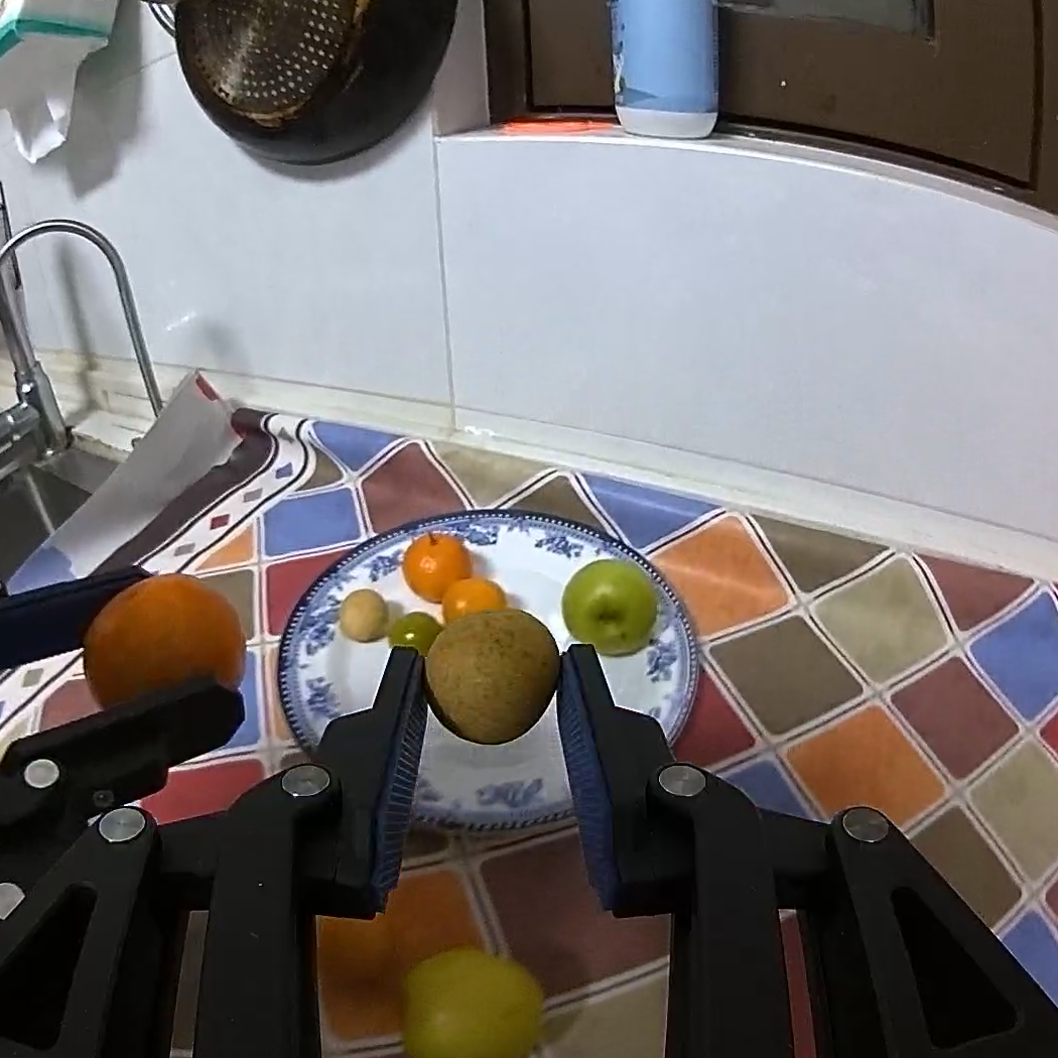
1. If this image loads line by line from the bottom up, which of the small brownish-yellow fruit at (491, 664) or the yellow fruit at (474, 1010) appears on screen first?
the yellow fruit
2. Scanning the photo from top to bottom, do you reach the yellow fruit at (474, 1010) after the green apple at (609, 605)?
yes
